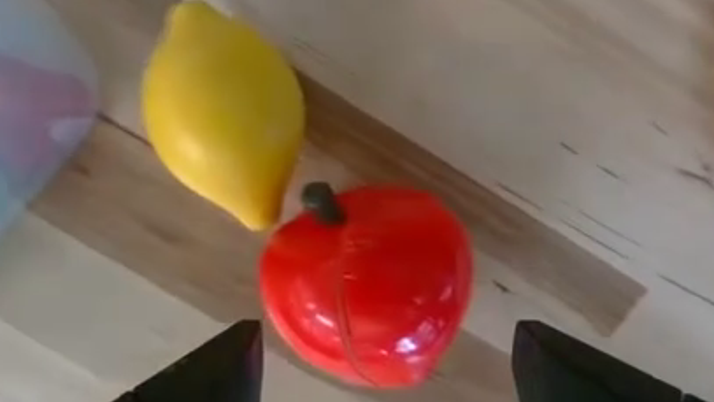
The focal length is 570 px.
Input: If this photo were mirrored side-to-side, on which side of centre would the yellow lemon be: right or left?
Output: right
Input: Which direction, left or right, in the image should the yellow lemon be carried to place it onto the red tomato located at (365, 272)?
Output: right
